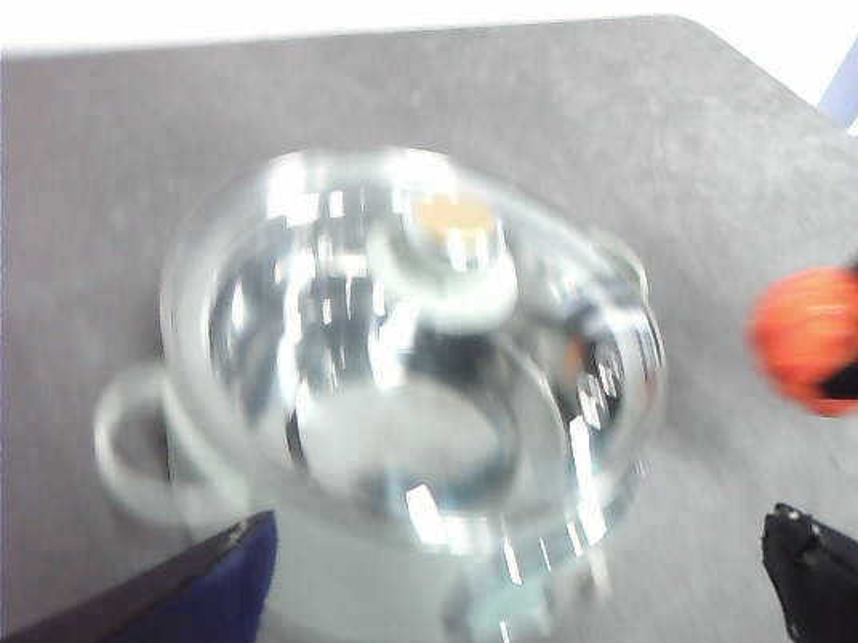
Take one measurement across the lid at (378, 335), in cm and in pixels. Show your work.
Physical span ≈ 24.0 cm
Edge pixels: (165, 273), (651, 416)
Span in pixels = sqrt((651 - 165)^2 + (416 - 273)^2) = 507 px
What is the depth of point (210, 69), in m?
0.695
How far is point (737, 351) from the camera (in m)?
0.629
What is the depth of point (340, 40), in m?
0.796
